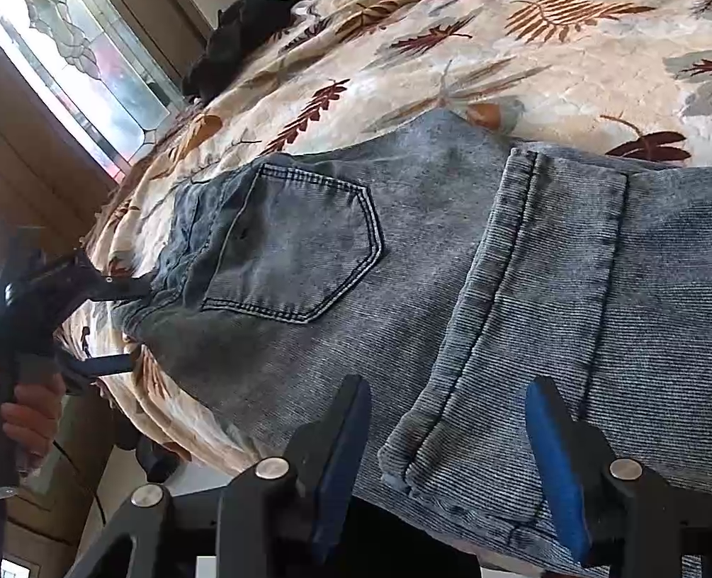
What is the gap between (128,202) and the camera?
683 mm

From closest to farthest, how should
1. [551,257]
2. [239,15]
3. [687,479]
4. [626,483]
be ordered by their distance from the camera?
[626,483] → [687,479] → [551,257] → [239,15]

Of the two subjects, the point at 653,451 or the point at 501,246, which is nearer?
the point at 653,451

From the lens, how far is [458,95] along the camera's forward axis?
0.348 metres

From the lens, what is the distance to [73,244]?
1.083 m

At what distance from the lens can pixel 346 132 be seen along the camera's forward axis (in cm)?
41.1

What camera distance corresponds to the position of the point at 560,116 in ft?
0.867

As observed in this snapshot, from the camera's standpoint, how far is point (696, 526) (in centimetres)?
5.3

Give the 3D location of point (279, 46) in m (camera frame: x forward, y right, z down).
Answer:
(0.802, -0.182, -0.498)

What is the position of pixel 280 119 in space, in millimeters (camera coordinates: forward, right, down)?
(523, -103, -213)

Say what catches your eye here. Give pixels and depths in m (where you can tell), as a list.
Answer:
- glazed door [47, 6]
- folded leg hem [436, 452]: 0.162 m
- black garment [239, 41]: 0.825 m
- back pocket [294, 254]: 0.278 m

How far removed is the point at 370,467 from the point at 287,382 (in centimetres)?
7.1

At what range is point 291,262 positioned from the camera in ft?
0.905

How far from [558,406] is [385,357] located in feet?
0.396

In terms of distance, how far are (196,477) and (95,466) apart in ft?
2.454

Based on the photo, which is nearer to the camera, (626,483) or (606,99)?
(626,483)

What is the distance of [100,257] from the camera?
58.0cm

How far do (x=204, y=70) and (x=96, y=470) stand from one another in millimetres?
1338
